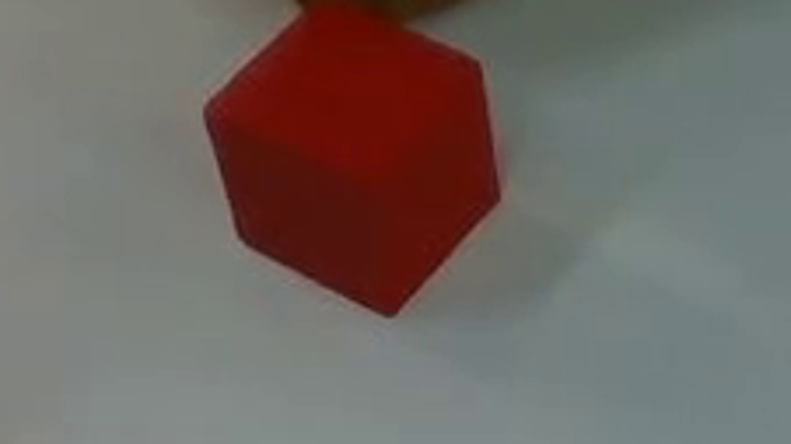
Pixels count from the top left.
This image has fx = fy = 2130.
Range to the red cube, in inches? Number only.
19.2
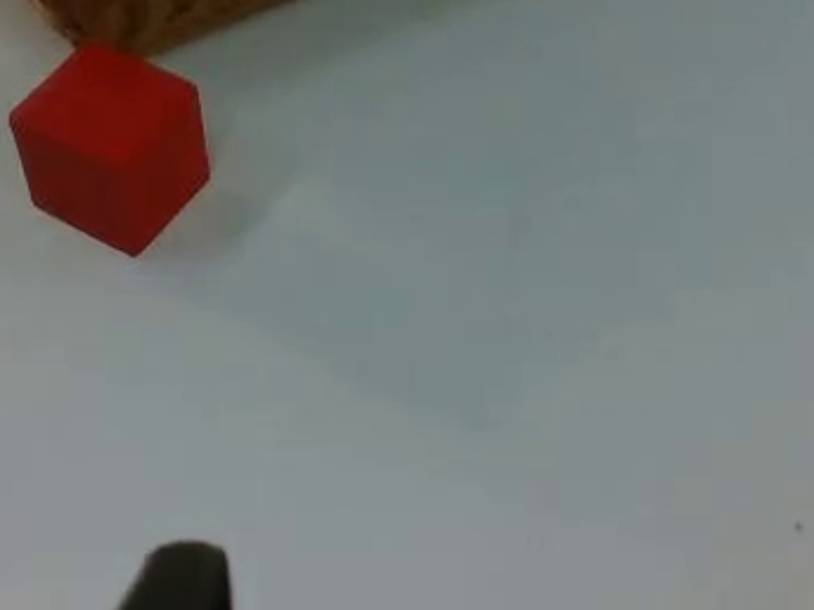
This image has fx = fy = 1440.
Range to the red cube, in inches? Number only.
19.3
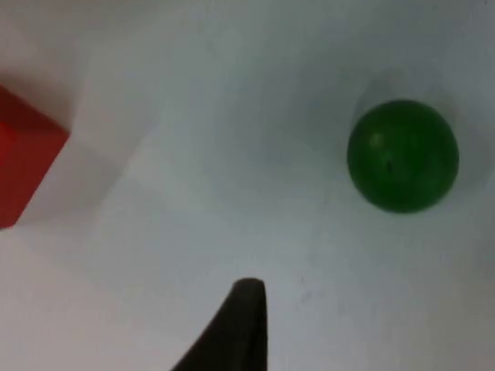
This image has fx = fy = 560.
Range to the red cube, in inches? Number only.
8.5
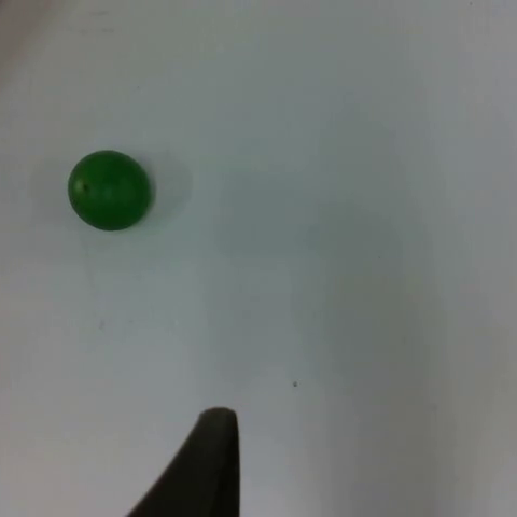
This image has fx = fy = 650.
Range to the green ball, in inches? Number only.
13.9
